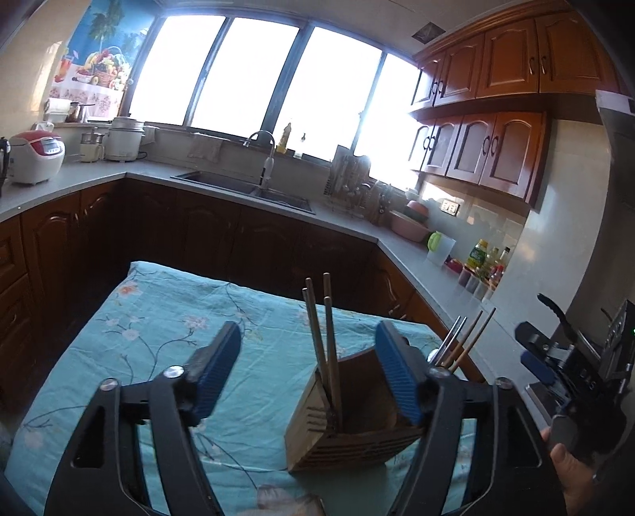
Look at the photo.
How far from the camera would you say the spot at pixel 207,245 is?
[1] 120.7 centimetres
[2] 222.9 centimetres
1
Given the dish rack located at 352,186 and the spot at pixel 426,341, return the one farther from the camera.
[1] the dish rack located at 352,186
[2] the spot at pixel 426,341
1
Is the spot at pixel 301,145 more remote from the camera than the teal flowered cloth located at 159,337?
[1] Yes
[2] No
1
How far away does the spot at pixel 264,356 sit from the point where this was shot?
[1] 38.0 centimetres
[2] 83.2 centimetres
1
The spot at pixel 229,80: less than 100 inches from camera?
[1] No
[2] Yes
2
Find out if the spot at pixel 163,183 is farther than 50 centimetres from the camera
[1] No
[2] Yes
2
